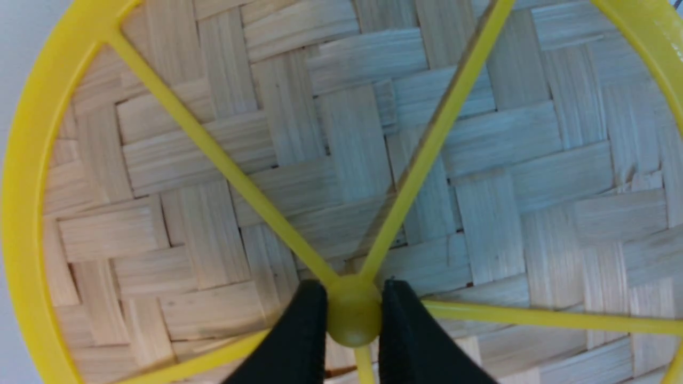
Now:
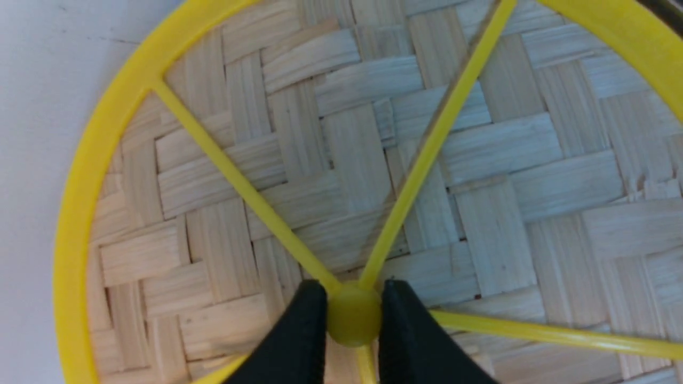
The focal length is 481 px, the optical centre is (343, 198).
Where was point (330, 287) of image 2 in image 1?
moved
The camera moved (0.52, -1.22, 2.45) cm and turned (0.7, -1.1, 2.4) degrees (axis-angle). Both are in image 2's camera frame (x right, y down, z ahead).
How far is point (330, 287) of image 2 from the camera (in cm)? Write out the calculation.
In image 1: it moved, so can't triangulate
Estimated depth ≈ 12.1 cm
